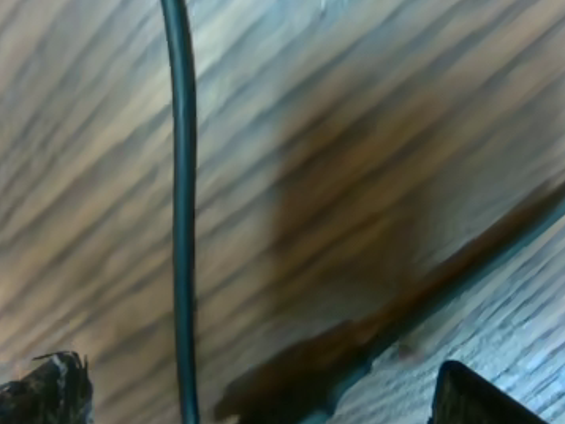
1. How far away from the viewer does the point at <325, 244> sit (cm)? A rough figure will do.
approximately 11 centimeters
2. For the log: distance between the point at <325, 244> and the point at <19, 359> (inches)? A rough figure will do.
approximately 3 inches
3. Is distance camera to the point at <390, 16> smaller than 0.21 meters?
yep
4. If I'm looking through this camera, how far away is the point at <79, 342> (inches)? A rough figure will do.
approximately 5 inches
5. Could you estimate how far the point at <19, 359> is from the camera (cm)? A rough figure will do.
approximately 12 centimeters
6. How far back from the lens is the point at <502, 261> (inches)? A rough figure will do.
approximately 4 inches
